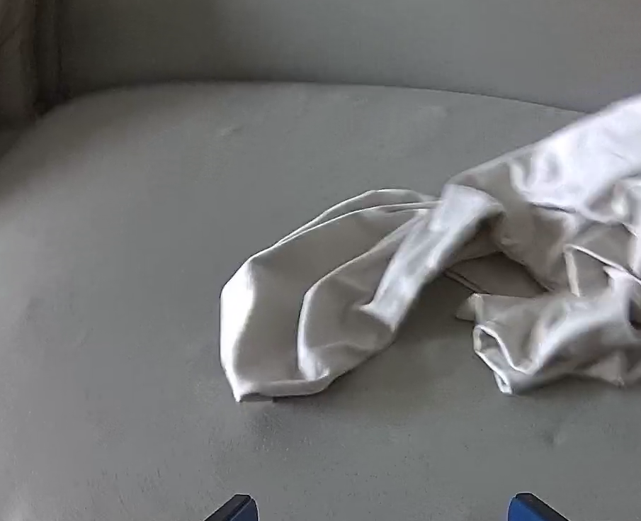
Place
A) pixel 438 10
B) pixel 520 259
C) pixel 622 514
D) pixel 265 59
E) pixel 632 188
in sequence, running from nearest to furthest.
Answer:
pixel 622 514, pixel 632 188, pixel 520 259, pixel 438 10, pixel 265 59

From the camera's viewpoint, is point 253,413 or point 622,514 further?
point 253,413

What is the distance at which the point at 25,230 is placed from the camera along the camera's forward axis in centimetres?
48.3

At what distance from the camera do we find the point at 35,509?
265 millimetres

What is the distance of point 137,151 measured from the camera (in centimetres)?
55.0

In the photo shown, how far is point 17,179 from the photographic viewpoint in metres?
0.57

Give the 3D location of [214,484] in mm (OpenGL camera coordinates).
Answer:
(-60, -117, -265)

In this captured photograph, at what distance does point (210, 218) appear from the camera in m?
0.45

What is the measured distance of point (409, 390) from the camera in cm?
30.2

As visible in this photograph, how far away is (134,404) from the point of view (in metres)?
0.31

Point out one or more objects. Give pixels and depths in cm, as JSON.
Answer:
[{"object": "crumpled light grey garment", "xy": [497, 274], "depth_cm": 34.6}, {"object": "grey sofa seat", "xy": [100, 318], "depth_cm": 37.1}]

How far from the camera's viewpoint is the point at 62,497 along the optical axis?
0.27 metres

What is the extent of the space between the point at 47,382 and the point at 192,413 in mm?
123

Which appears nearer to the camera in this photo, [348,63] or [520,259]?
[520,259]

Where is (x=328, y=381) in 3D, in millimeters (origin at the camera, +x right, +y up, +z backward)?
(5, -70, -303)

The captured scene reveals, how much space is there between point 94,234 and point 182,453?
10.00 inches

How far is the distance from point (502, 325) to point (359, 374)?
91mm

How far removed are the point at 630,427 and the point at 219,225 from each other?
34.0 cm
